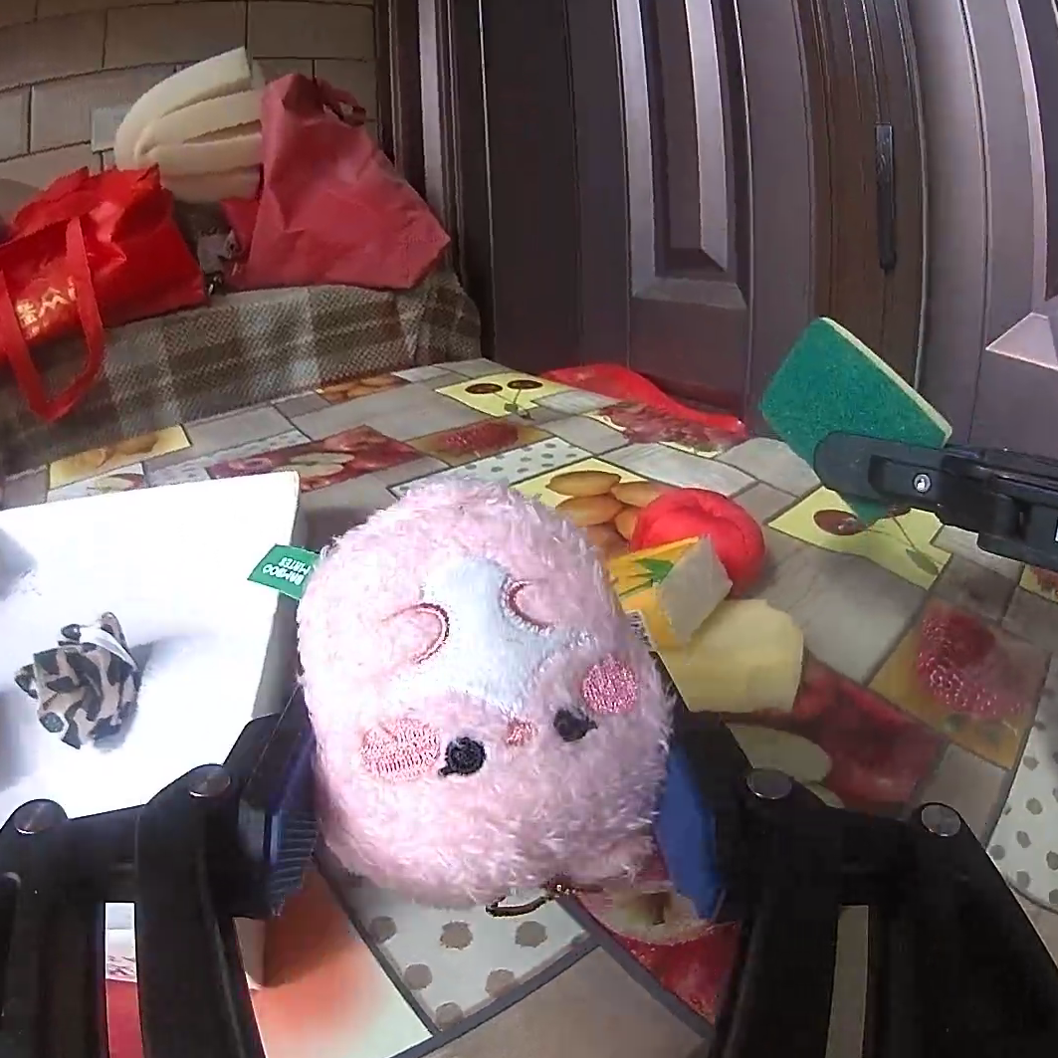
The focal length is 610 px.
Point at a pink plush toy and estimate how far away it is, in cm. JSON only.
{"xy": [489, 706], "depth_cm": 8.0}
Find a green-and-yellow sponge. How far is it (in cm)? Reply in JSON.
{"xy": [831, 382], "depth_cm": 16.6}
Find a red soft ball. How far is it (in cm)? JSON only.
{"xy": [688, 513], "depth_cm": 28.2}
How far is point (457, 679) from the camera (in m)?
0.082
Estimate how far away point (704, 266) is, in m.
0.767
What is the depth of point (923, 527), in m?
0.338
